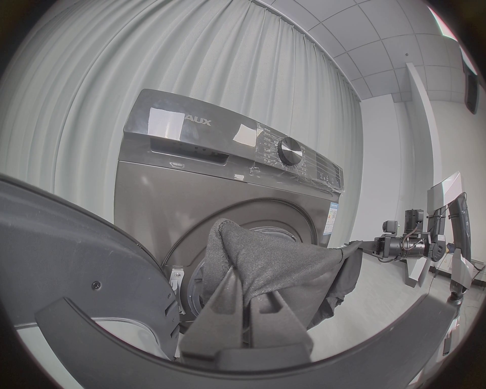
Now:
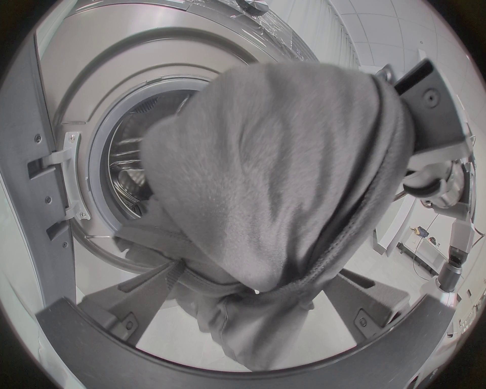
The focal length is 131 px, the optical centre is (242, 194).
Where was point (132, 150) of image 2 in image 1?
hidden
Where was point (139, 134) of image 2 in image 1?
hidden
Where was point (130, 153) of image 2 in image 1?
hidden
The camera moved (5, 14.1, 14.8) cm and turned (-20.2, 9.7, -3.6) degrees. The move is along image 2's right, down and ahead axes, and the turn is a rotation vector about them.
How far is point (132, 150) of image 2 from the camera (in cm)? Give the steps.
Match in image 1: hidden, so can't triangulate
Estimated depth ≈ 33.4 cm
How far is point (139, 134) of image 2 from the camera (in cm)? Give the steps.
Match in image 1: hidden, so can't triangulate
Estimated depth ≈ 32.9 cm
